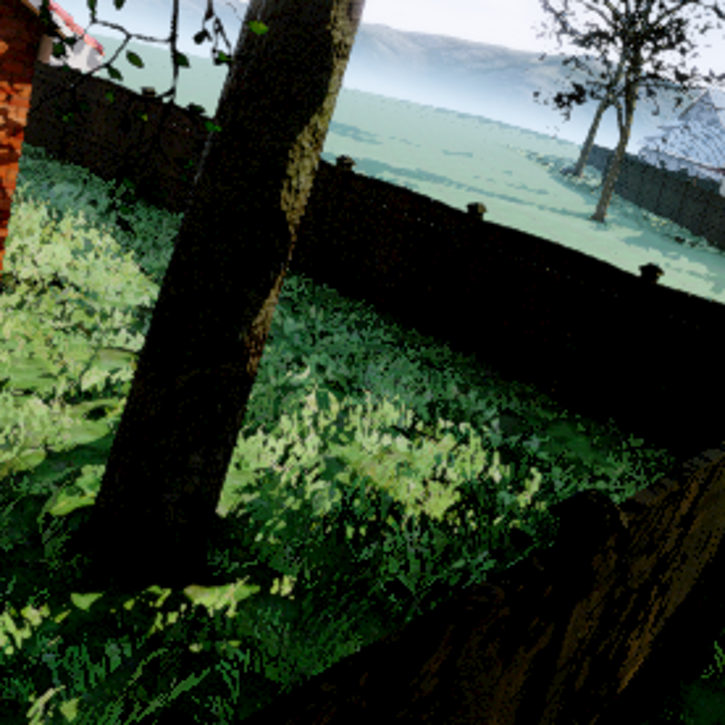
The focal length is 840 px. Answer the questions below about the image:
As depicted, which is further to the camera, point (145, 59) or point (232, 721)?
point (145, 59)

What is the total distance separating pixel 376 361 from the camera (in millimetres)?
13252

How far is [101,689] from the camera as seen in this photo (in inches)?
250

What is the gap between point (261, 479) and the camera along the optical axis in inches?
361

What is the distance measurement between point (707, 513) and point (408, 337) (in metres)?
8.68

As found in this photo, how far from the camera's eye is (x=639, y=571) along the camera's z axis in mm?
5212

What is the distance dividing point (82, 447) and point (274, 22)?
507 cm

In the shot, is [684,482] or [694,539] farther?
[694,539]

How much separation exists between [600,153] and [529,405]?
223 feet

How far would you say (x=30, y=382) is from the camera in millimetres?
10283

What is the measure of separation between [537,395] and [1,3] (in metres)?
9.06

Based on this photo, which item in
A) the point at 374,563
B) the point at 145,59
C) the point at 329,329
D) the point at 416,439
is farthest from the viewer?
the point at 145,59

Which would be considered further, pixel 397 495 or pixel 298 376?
pixel 298 376

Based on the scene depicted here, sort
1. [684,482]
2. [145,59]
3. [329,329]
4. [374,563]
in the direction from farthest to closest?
[145,59]
[329,329]
[374,563]
[684,482]

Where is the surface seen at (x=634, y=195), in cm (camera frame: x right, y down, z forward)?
(1735, -1053, 5048)

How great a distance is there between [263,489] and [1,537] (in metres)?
2.42

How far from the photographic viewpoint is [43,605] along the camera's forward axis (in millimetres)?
6954

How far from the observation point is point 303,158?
6325 mm

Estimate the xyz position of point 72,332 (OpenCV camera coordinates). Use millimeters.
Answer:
(-3587, -468, 11333)

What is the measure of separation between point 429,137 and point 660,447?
186 feet

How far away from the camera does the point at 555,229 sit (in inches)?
1236

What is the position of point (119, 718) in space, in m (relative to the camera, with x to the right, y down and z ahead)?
(-1.51, 2.25, 6.15)

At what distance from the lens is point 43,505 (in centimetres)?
810
